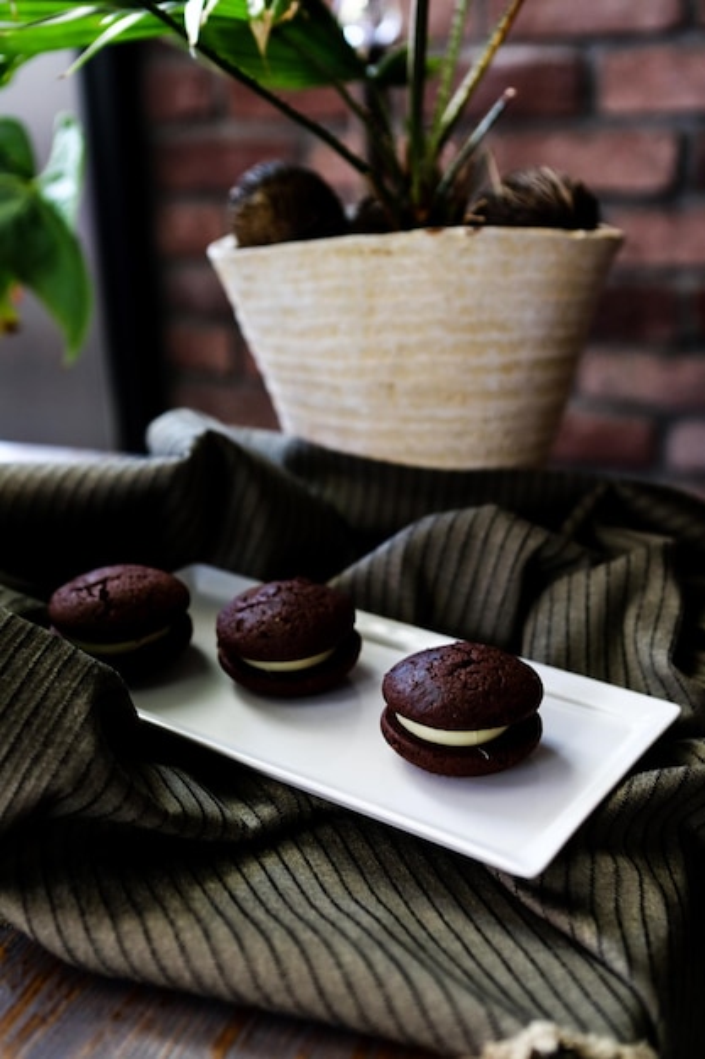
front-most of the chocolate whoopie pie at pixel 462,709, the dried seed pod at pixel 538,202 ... The chocolate whoopie pie
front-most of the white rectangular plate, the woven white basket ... The white rectangular plate
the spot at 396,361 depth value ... 81.1 cm
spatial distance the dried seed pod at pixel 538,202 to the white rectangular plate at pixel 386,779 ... 31.1 cm
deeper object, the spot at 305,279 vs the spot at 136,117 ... The spot at 136,117
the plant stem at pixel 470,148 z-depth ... 78.9 cm
